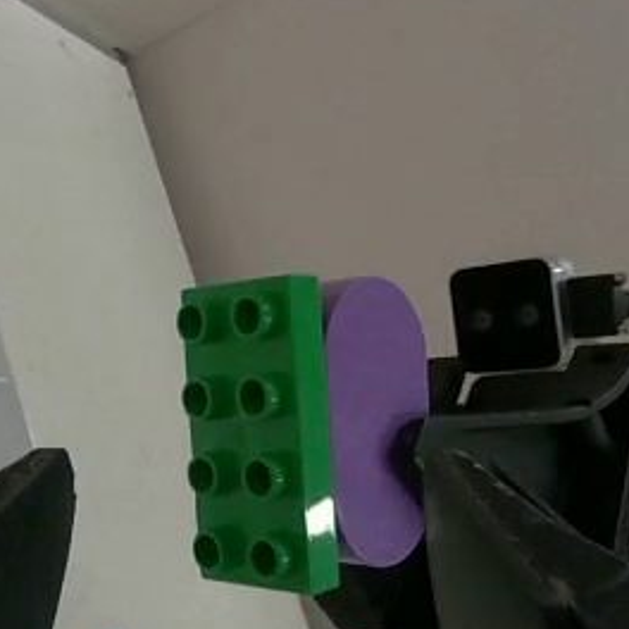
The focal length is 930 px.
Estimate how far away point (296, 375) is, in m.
0.181
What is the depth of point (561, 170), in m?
0.780
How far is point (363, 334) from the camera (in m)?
0.200
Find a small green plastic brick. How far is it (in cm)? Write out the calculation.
Position in the image: (256, 365)
Edges: (247, 281), (268, 586)
Apparent span = √((268 - 247)² + (586 - 281)²) = 306 px
Physical span ≈ 6.0 cm
Depth = focal length × physical span / apparent span = 930 × 6.0 / 306 = 18.2 cm
